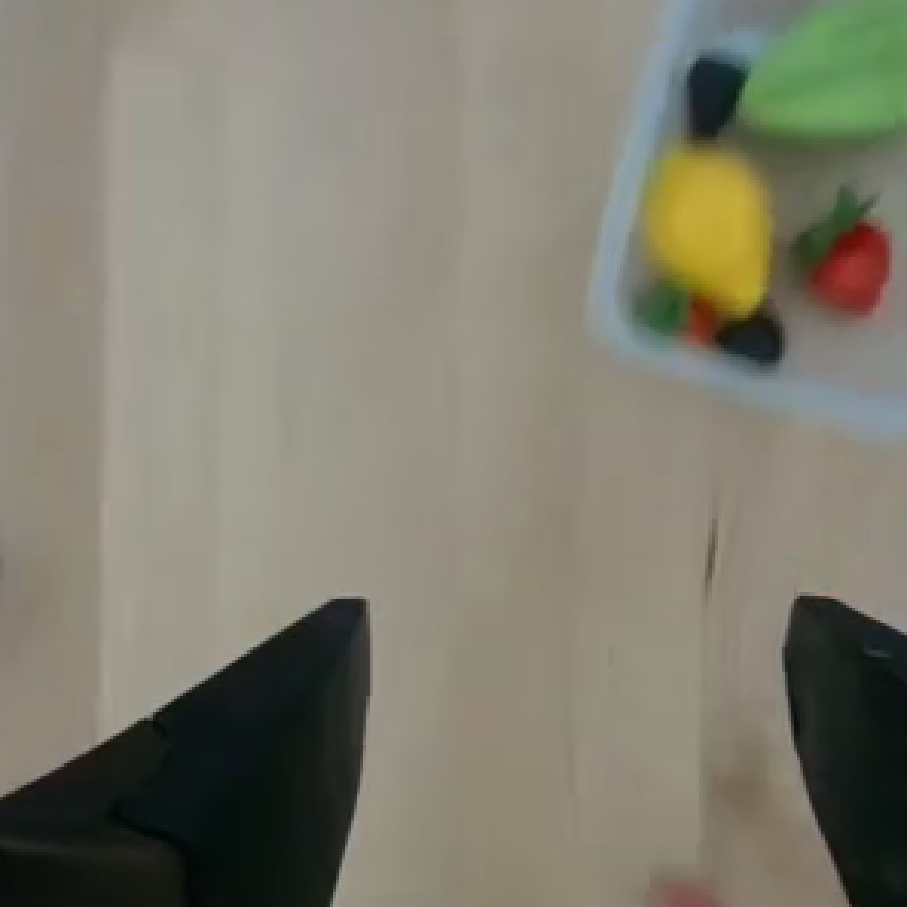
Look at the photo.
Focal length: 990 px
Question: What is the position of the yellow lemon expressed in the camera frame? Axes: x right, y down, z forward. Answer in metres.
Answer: 0.084, -0.086, 0.336

